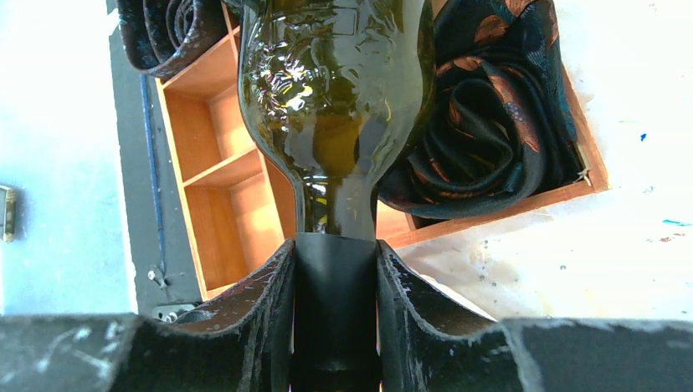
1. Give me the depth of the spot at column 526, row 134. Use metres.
approx. 0.142 m
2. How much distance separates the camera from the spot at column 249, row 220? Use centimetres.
approx. 30.3 cm
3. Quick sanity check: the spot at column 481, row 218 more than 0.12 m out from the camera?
yes
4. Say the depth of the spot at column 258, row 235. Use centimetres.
approx. 29.8 cm
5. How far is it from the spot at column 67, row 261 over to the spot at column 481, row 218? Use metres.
approx. 0.513 m
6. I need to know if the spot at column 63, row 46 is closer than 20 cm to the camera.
no
